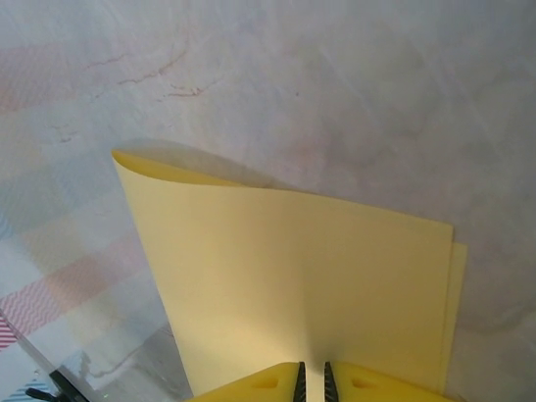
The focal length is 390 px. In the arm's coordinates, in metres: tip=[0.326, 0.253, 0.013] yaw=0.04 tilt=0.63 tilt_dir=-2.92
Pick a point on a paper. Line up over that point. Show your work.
Paper: at (270, 276)
Where the gripper would land: (322, 373)
Gap right in the picture ≈ -0.013 m
Gap up in the picture ≈ 0.025 m
Picture right, in the arm's axes = (cos(yaw), sin(yaw)) = (cos(0.04), sin(0.04)) = (0.999, 0.040)
Picture up, in the arm's axes = (-sin(yaw), cos(yaw)) = (-0.040, 0.999)
Move = gap right × picture right + gap up × picture up = -0.013 × (0.999, 0.040) + 0.025 × (-0.040, 0.999) = (-0.014, 0.024) m
Target = tip + move = (0.326, 0.253) + (-0.014, 0.024) = (0.312, 0.277) m
Distance to move = √((-0.014)² + 0.024²) = 0.028 m
Lined up before the move (within 0.02 m)? 0.028 ≥ 0.02, so no
